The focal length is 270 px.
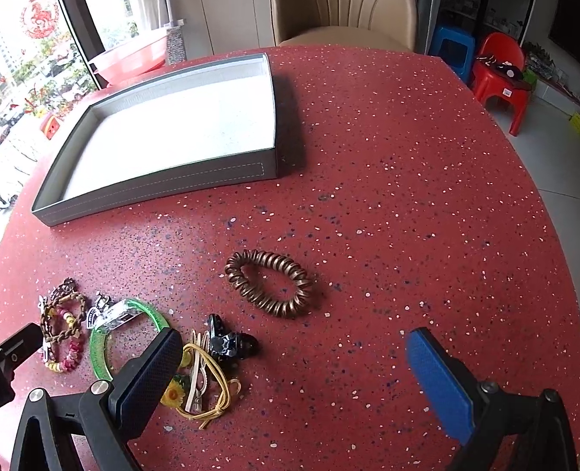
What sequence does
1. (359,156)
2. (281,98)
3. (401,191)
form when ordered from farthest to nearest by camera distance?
(281,98) > (359,156) > (401,191)

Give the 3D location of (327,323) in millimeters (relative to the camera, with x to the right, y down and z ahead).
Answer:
(24, 56, 164)

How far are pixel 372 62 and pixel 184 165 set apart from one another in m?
0.349

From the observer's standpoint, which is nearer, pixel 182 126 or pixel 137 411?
pixel 137 411

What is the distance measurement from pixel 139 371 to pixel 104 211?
0.745ft

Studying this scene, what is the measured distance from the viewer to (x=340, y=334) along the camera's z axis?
0.523 ft

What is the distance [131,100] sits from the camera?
313 millimetres

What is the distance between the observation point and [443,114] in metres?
0.274

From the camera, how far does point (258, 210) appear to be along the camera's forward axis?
0.694 ft

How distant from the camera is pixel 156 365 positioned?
7.8 cm

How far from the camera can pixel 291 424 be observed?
132 millimetres

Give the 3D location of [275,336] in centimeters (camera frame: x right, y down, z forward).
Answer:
(-1.0, 6.4, 16.2)

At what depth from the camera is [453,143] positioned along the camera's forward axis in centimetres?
24.5

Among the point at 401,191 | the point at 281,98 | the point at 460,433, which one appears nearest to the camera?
the point at 460,433

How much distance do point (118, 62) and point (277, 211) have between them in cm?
108.4

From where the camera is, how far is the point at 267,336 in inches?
6.40

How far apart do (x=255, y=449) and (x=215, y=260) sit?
137 millimetres

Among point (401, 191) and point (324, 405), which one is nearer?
point (324, 405)

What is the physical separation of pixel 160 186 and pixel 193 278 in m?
0.090

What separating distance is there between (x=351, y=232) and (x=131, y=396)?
0.173 meters

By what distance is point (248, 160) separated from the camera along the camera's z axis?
0.203m

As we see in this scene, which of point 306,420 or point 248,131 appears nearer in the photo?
point 306,420

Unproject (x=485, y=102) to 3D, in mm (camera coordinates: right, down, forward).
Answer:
(1132, -810, 1100)
